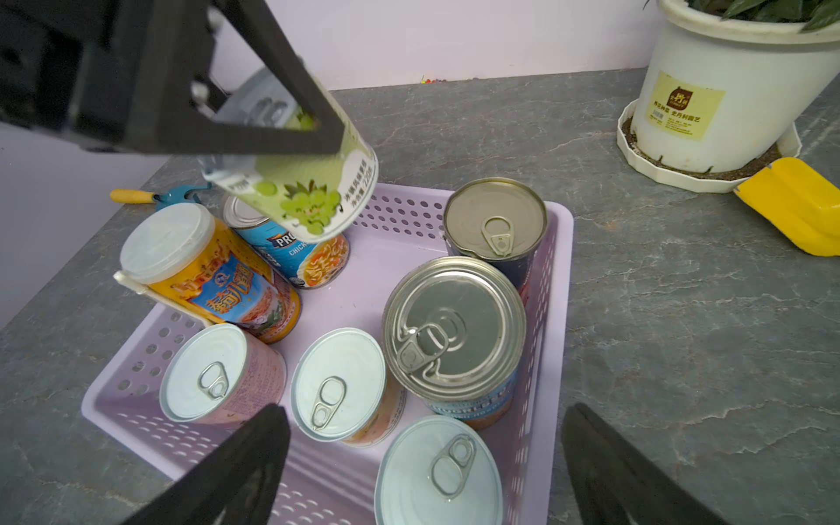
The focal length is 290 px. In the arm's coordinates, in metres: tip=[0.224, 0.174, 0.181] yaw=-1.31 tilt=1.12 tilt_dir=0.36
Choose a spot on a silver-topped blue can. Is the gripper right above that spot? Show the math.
Silver-topped blue can: at (454, 336)
Where the gripper would land: (459, 456)
Gap right in the image: about 0.006 m
Gap up in the image: about 0.051 m
Image right, in the arm's axes = (cos(yaw), sin(yaw)) = (cos(-1.31), sin(-1.31)) = (0.258, -0.966)
Image up, in the arm's axes = (-sin(yaw), cos(yaw)) = (0.966, 0.258)
Move = gap right * image right + gap up * image up = 0.006 * (0.258, -0.966) + 0.051 * (0.966, 0.258) = (0.051, 0.007) m
Goal = tip + move = (0.224, 0.174) + (0.051, 0.007) = (0.275, 0.181) m
Length of the move = sqrt(0.051^2 + 0.007^2) = 0.051 m
Lined up (within 0.02 m)? 0.051 >= 0.02, so no
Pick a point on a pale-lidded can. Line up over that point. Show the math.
Pale-lidded can: at (436, 467)
Where the gripper would land: (459, 456)
Gap right in the image: about -0.014 m
Gap up in the image: about -0.006 m
Image right, in the arm's axes = (cos(yaw), sin(yaw)) = (cos(-1.31), sin(-1.31)) = (0.258, -0.966)
Image up, in the arm's axes = (-sin(yaw), cos(yaw)) = (0.966, 0.258)
Move = gap right * image right + gap up * image up = -0.014 * (0.258, -0.966) + (-0.006) * (0.966, 0.258) = (-0.009, 0.012) m
Goal = tip + move = (0.224, 0.174) + (-0.009, 0.012) = (0.215, 0.186) m
Length of the move = sqrt((-0.009)^2 + 0.012^2) = 0.015 m
Already lined up (within 0.02 m)? 0.015 < 0.02, so yes
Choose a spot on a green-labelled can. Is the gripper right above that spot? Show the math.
Green-labelled can: at (308, 191)
Where the gripper would land: (459, 456)
Gap right in the image: about -0.052 m
Gap up in the image: about 0.089 m
Image right, in the arm's axes = (cos(yaw), sin(yaw)) = (cos(-1.31), sin(-1.31)) = (0.258, -0.966)
Image up, in the arm's axes = (-sin(yaw), cos(yaw)) = (0.966, 0.258)
Move = gap right * image right + gap up * image up = -0.052 * (0.258, -0.966) + 0.089 * (0.966, 0.258) = (0.073, 0.073) m
Goal = tip + move = (0.224, 0.174) + (0.073, 0.073) = (0.297, 0.247) m
Length of the move = sqrt(0.073^2 + 0.073^2) = 0.103 m
Lined up (within 0.02 m)? 0.103 >= 0.02, so no
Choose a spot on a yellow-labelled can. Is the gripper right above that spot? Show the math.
Yellow-labelled can: at (214, 277)
Where the gripper would land: (459, 456)
Gap right in the image: about -0.183 m
Gap up in the image: about 0.110 m
Image right, in the arm's axes = (cos(yaw), sin(yaw)) = (cos(-1.31), sin(-1.31)) = (0.258, -0.966)
Image up, in the arm's axes = (-sin(yaw), cos(yaw)) = (0.966, 0.258)
Move = gap right * image right + gap up * image up = -0.183 * (0.258, -0.966) + 0.110 * (0.966, 0.258) = (0.059, 0.205) m
Goal = tip + move = (0.224, 0.174) + (0.059, 0.205) = (0.283, 0.379) m
Length of the move = sqrt(0.059^2 + 0.205^2) = 0.213 m
Lined up (within 0.02 m)? 0.213 >= 0.02, so no
